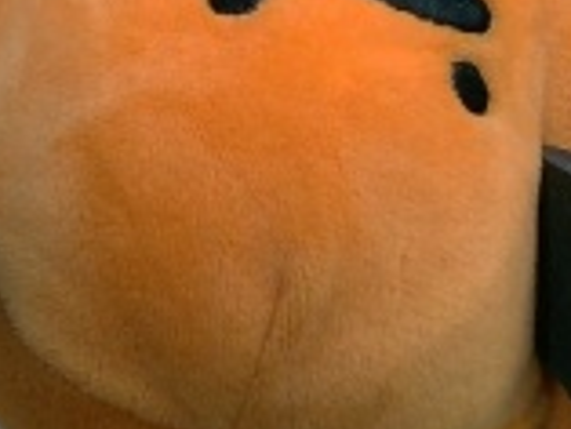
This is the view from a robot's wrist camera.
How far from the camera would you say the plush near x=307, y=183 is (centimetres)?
Somewhere near 7.1 centimetres.
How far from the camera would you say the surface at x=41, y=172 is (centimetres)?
Somewhere near 7.4 centimetres.
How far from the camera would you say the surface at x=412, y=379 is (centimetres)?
Somewhere near 7.5 centimetres.
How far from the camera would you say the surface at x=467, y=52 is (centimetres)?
Somewhere near 8.2 centimetres.
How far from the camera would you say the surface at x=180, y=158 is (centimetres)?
Somewhere near 7.1 centimetres.
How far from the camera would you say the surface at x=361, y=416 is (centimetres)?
Somewhere near 7.4 centimetres.
